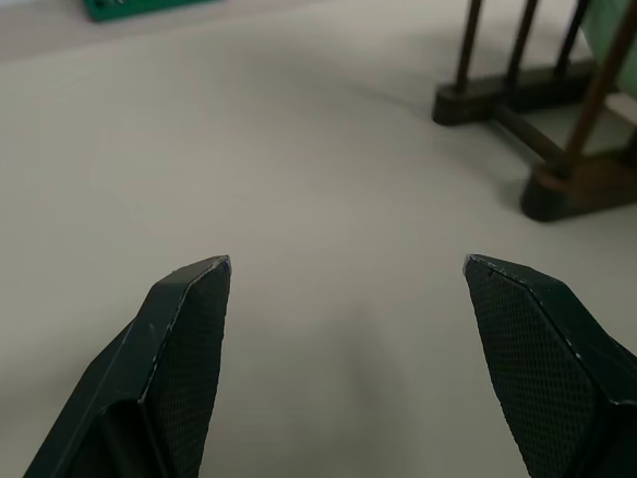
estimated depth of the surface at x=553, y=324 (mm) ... 69
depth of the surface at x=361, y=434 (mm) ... 117
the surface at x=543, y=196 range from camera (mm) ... 195
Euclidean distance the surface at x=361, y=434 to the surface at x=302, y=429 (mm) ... 16
